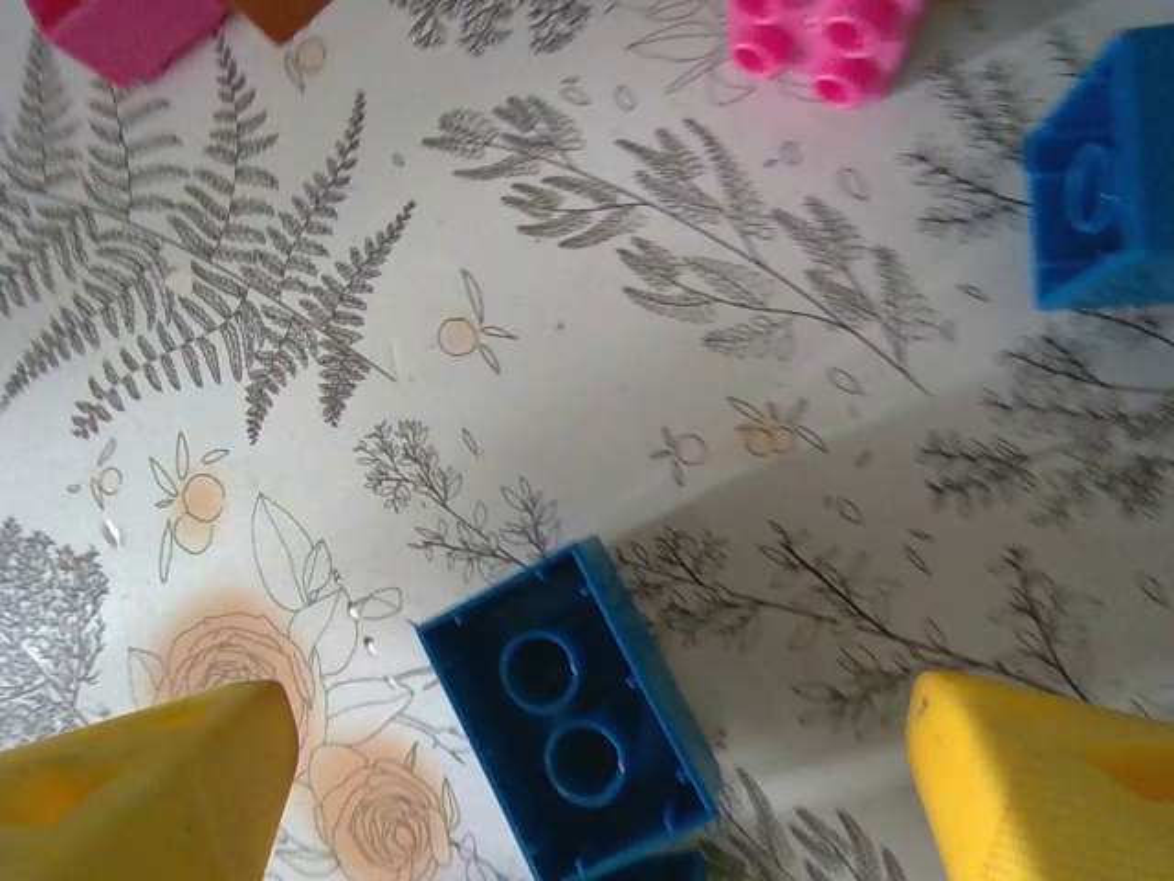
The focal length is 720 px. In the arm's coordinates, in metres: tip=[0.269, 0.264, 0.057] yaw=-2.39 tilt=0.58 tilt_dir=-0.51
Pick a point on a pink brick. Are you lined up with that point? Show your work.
Pink brick: pixel (846, 44)
Spot straight below the gripper: (629, 673)
Offset right in the image ≈ 0.038 m
Offset up in the image ≈ 0.101 m
Image right, in the arm's axes = (cos(yaw), sin(yaw)) = (cos(-2.39), sin(-2.39)) = (-0.731, -0.683)
Image up, in the arm's axes = (-sin(yaw), cos(yaw)) = (0.683, -0.731)
Move = offset right * image right + offset up * image up = 0.038 * (-0.731, -0.683) + 0.101 * (0.683, -0.731) = (0.041, -0.100) m
New position = tip + move = (0.269, 0.264) + (0.041, -0.100) = (0.310, 0.164) m
Length of the move = sqrt(0.041^2 + (-0.100)^2) = 0.108 m
Lined up (within 0.02 m)? 0.108 >= 0.02, so no
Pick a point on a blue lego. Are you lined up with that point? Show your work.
Blue lego: pixel (1103, 147)
Spot straight below the gripper: (629, 673)
Offset right in the image ≈ 0.076 m
Offset up in the image ≈ 0.080 m
Image right, in the arm's axes = (cos(yaw), sin(yaw)) = (cos(-2.39), sin(-2.39)) = (-0.731, -0.683)
Image up, in the arm's axes = (-sin(yaw), cos(yaw)) = (0.683, -0.731)
Move = offset right * image right + offset up * image up = 0.076 * (-0.731, -0.683) + 0.080 * (0.683, -0.731) = (-0.001, -0.110) m
New position = tip + move = (0.269, 0.264) + (-0.001, -0.110) = (0.268, 0.154) m
Length of the move = sqrt((-0.001)^2 + (-0.110)^2) = 0.110 m
Lined up (within 0.02 m)? 0.110 >= 0.02, so no
